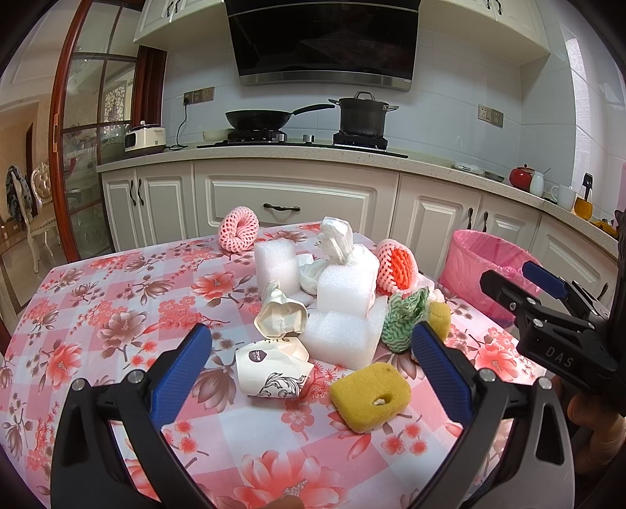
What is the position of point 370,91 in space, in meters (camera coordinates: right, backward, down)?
(0.305, -1.008, -0.860)

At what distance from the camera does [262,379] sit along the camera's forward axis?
0.175 m

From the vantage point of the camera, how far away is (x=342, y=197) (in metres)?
0.739

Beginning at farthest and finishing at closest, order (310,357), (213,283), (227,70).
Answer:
1. (227,70)
2. (213,283)
3. (310,357)

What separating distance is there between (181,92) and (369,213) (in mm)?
1501

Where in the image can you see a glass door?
(90,156)

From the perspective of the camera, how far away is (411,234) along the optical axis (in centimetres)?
74.0

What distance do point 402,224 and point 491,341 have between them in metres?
0.520

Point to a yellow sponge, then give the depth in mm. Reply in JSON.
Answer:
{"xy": [370, 396], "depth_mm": 177}

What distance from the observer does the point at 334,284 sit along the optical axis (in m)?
0.266

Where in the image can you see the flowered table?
[98, 305]

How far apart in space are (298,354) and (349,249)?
5.91 inches

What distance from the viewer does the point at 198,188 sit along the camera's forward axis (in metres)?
0.828

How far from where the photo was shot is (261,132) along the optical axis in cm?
87.8

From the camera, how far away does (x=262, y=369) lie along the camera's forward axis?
18.0cm

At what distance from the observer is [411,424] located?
0.174m

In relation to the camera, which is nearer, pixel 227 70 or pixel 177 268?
pixel 177 268

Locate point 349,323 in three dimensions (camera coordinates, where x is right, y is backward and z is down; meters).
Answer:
(0.040, -0.250, 0.070)

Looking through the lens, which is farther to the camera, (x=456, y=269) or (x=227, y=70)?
(x=227, y=70)

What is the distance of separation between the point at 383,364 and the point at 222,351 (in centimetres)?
17.2
